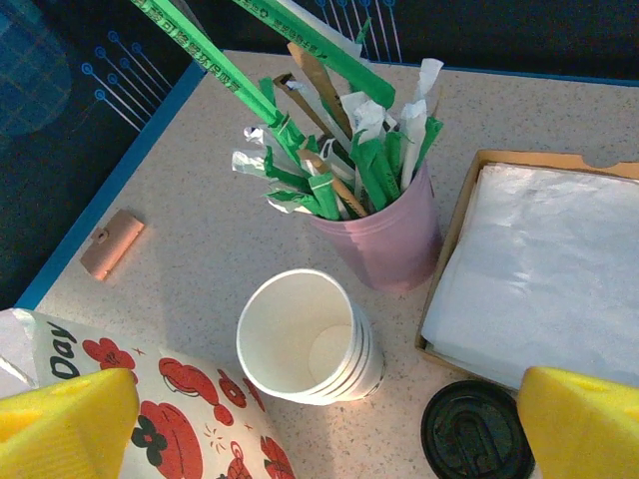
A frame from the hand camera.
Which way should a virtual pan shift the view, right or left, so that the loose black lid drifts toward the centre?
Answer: right
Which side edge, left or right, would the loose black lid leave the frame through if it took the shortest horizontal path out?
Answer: right
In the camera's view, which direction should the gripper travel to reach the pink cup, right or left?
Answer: right
